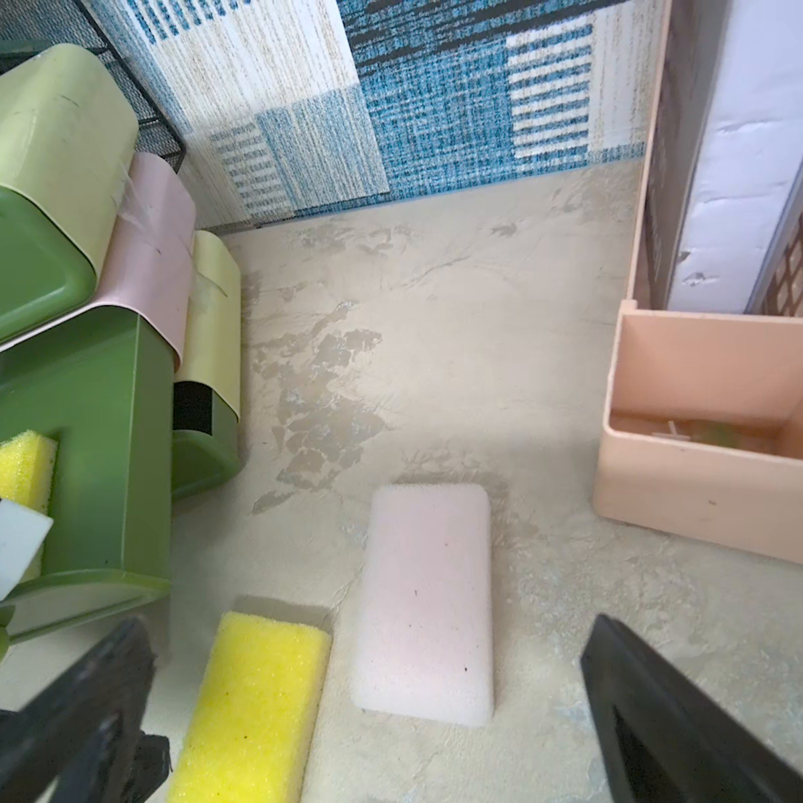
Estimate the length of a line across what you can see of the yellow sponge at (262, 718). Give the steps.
True size ≈ 7.0 cm
Edge pixels: (196, 705), (313, 729)
Size in the image = sqrt((313 - 196)^2 + (729 - 705)^2) = 119 px
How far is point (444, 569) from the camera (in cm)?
24.7
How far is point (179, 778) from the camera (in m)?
0.241
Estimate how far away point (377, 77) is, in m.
0.444
